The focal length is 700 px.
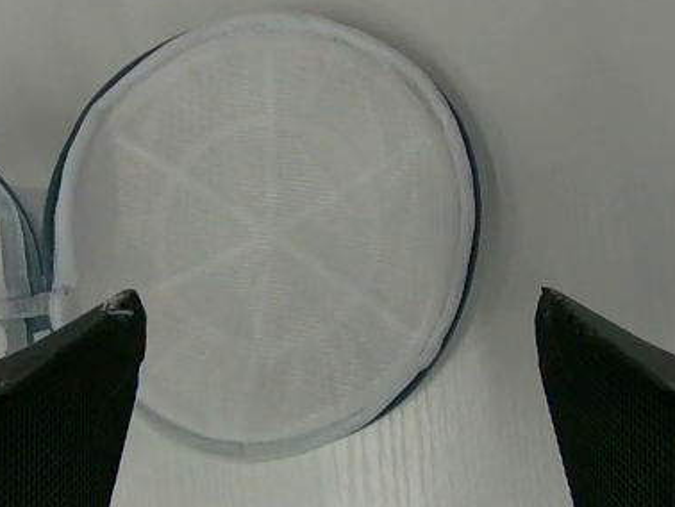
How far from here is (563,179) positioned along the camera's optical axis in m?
0.234

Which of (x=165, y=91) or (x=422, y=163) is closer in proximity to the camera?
(x=422, y=163)

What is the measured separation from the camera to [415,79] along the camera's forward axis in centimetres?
25.2

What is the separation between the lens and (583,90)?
0.760 feet

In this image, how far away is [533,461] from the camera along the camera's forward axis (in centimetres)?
23.7

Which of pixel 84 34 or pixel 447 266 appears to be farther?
pixel 84 34

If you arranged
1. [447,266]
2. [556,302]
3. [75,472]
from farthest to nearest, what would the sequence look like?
1. [447,266]
2. [556,302]
3. [75,472]

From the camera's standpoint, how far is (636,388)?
9.9 centimetres

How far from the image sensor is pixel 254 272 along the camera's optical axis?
0.276 metres

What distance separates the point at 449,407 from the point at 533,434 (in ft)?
0.096

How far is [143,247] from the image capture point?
29.4cm

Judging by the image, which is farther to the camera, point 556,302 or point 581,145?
point 581,145

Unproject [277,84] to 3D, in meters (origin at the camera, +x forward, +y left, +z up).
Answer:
(0.270, 0.023, 0.066)

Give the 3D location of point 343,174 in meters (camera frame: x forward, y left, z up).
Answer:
(0.262, -0.002, 0.030)

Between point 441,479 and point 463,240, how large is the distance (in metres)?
0.084

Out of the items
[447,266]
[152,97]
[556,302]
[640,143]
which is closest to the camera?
[556,302]

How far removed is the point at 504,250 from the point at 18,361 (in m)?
0.171

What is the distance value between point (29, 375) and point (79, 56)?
0.248 meters

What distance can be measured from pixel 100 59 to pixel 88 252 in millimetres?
98

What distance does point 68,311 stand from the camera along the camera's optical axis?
0.247 meters

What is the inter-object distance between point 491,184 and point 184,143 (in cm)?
12.6

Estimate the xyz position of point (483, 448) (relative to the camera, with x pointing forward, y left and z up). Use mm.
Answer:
(243, -50, -67)

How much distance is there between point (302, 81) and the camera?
26.7cm
